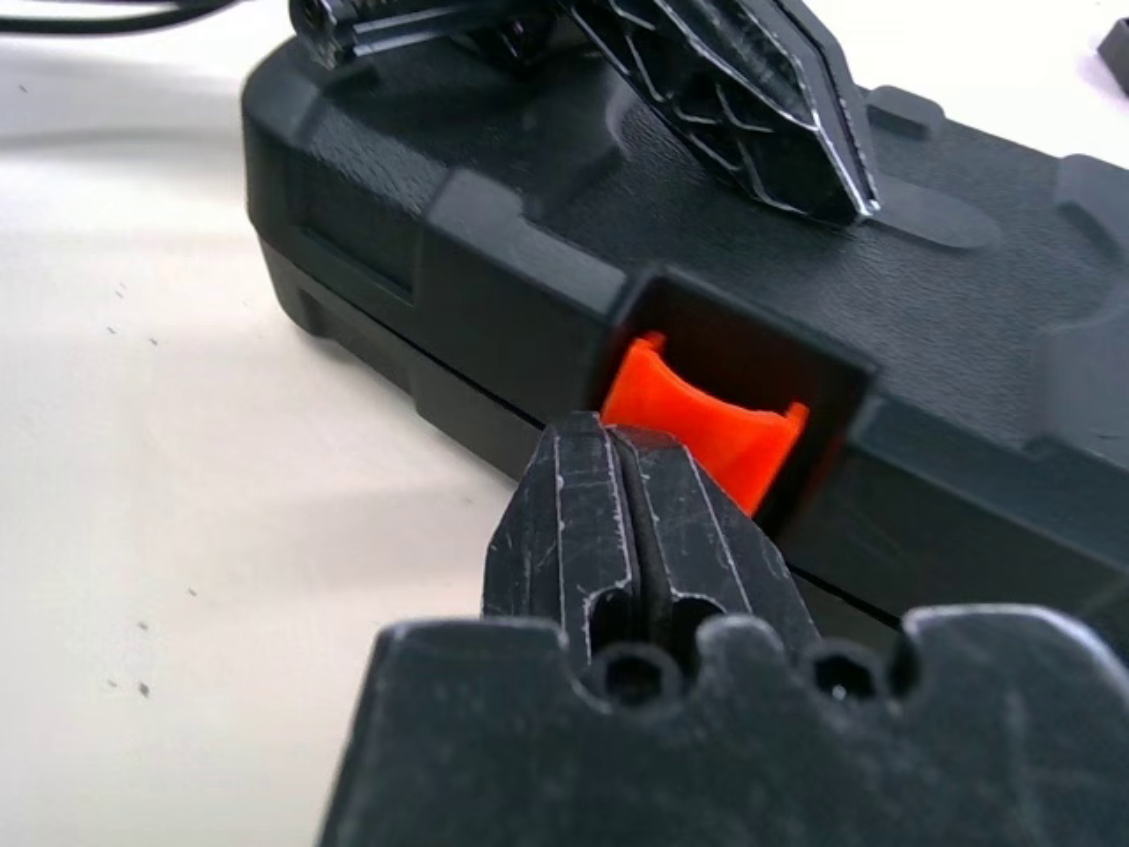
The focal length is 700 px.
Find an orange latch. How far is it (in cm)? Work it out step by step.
Pixel: (743, 445)
Endpoints: (616, 379), (781, 462)
Apparent span = sqrt((781 - 616)^2 + (462 - 379)^2) = 185 px
Physical span: about 2.8 cm
Depth = focal length * physical span / apparent span = 700 * 2.8 / 185 = 10.6 cm
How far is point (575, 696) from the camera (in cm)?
4.7
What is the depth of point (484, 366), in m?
0.13
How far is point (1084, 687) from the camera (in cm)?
4.4
